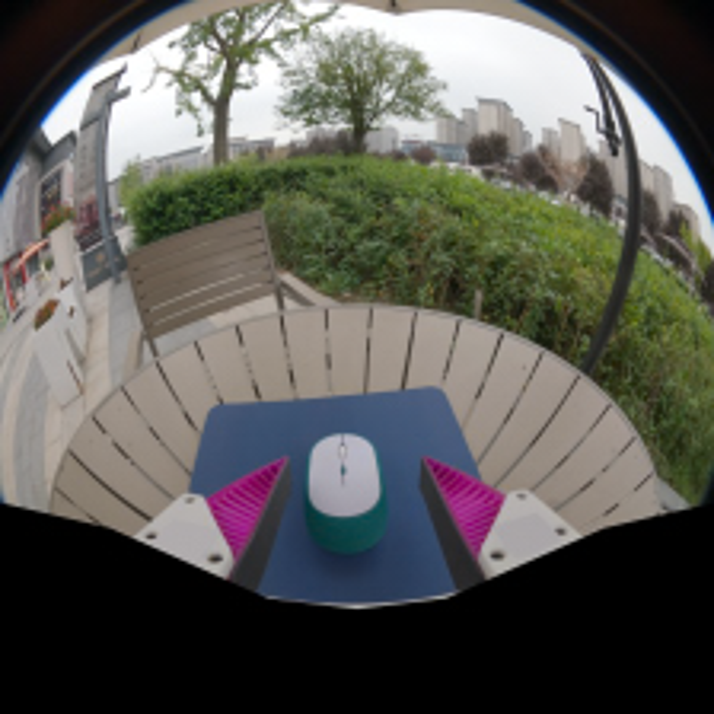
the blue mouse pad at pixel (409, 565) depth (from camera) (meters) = 0.157
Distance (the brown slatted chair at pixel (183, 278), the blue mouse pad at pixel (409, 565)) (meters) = 0.864
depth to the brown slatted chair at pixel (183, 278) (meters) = 0.694
